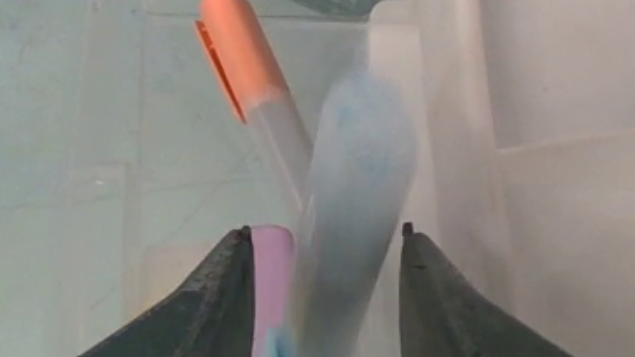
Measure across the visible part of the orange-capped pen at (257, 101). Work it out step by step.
True span ≈ 1.9 cm
Edges: (234, 112), (287, 88)
Span in the image = √((287 - 234)² + (112 - 88)²) = 58 px
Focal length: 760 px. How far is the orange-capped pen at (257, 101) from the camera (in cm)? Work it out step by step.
Depth = focal length × true span / span in the image = 760 × 1.9 / 58 = 24.9 cm
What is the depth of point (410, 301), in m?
0.129
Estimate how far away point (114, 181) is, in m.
0.390
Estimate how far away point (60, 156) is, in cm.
38.9
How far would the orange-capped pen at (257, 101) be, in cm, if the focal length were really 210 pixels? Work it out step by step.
Depth = focal length × true span / span in the image = 210 × 1.9 / 58 = 6.9 cm
